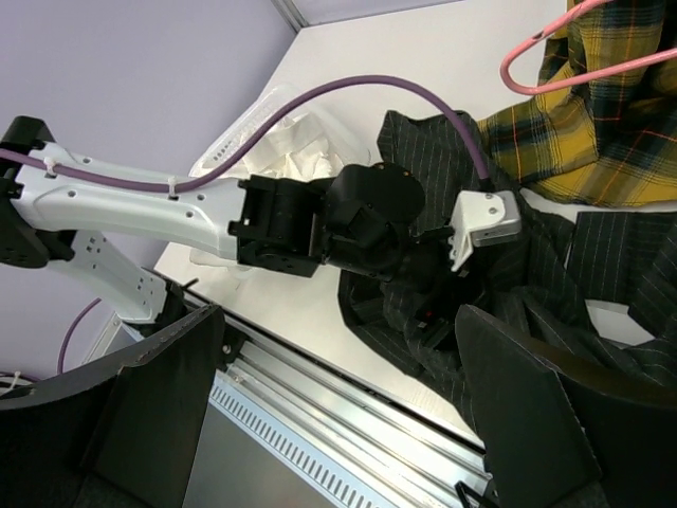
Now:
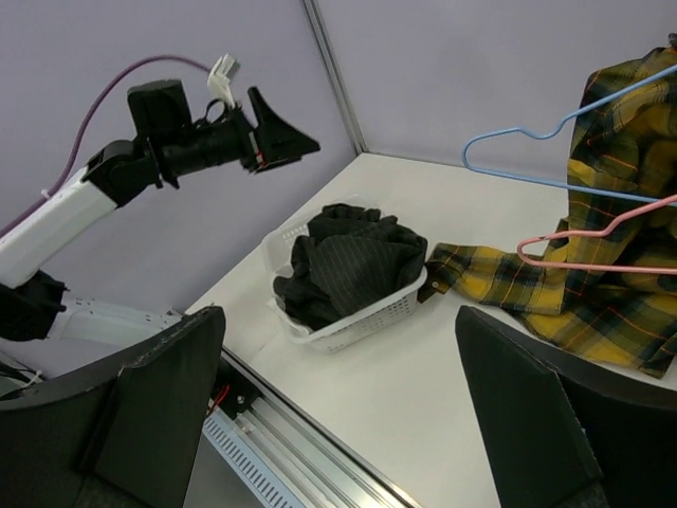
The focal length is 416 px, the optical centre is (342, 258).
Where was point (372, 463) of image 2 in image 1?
[380, 385]
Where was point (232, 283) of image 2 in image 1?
hidden
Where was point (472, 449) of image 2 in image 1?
hidden
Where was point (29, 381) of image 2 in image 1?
[9, 385]
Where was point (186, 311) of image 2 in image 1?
[157, 268]
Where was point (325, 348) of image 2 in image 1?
hidden
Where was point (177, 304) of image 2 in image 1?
[145, 259]
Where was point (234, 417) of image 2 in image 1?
[225, 369]
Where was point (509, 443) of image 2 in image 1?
on the gripper
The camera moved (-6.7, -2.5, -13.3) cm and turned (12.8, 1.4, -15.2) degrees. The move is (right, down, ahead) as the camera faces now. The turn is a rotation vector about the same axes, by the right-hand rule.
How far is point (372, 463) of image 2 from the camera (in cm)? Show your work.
In image 1: (380, 385)
Lens distortion: small
With the camera's turn undone = (380, 385) rotated by (-12.8, -1.4, 15.2) degrees = (322, 500)
Parallax in x = 322 - 372 = -50 px
Pixels from centre = 322 - 342 = -20 px
Depth = (focal length * move right - pixels from centre * move ahead) / parallax = (416 * (-6.7) - (-20) * (-13.3)) / (-50) = (-2787.2 - 266) / (-50) = -3053.2 / (-50) = 61.1 cm
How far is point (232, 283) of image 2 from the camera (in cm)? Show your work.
In image 1: hidden, so can't triangulate
Depth by eye ≈ 103.5 cm
